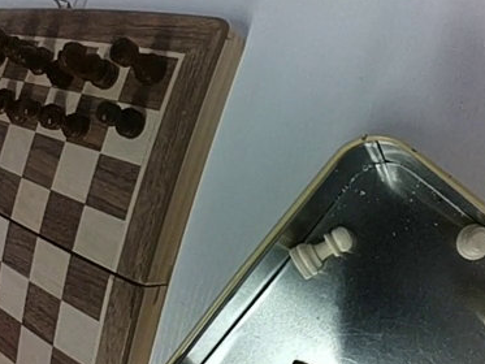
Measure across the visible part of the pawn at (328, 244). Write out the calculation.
Physical size ~ 2.8 cm
Endpoints: (297, 266), (349, 231)
Size in the image = sqrt((349 - 297)**2 + (266 - 231)**2) = 63 px
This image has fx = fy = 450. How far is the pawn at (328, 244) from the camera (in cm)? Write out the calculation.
Depth = focal length * physical size / size in the image = 450 * 2.8 / 63 = 20.0 cm
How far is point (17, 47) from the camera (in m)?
0.226
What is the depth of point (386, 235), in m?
0.207
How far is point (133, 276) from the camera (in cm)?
21.7
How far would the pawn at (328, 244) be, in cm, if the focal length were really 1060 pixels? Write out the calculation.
Depth = focal length * physical size / size in the image = 1060 * 2.8 / 63 = 47.1 cm
